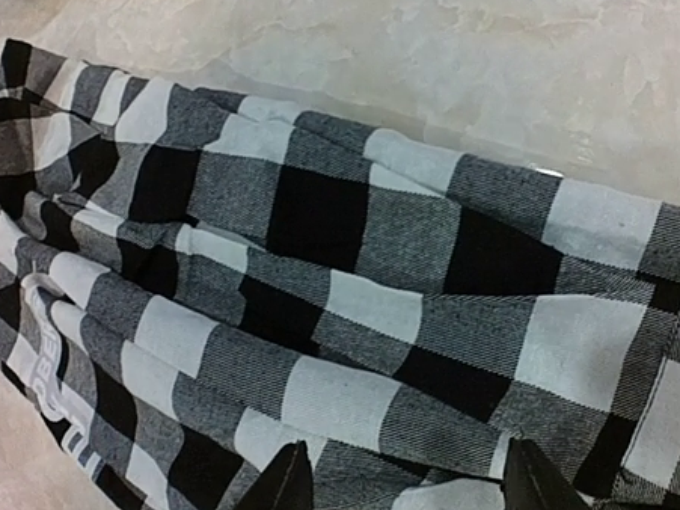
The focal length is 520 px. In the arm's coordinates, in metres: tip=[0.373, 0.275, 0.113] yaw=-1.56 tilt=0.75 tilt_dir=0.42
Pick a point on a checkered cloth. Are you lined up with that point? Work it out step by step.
Checkered cloth: at (216, 278)
Spot straight below the gripper: (489, 405)
Gap right in the image ≈ -0.118 m
Gap up in the image ≈ 0.050 m
Image right, in the arm's axes = (cos(yaw), sin(yaw)) = (cos(-1.56), sin(-1.56)) = (0.011, -1.000)
Image up, in the arm's axes = (-sin(yaw), cos(yaw)) = (1.000, 0.011)
Move = gap right * image right + gap up * image up = -0.118 * (0.011, -1.000) + 0.050 * (1.000, 0.011) = (0.049, 0.119) m
Goal = tip + move = (0.373, 0.275) + (0.049, 0.119) = (0.422, 0.394) m
Distance to move = sqrt(0.049^2 + 0.119^2) = 0.129 m
Lined up (within 0.02 m)? 0.129 >= 0.02, so no
